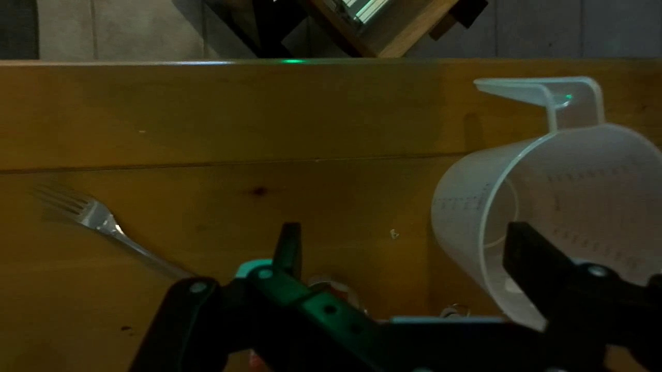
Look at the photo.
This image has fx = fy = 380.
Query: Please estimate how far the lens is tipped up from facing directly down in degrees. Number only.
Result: 8
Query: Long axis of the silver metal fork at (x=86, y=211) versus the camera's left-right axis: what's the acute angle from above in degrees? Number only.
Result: 30
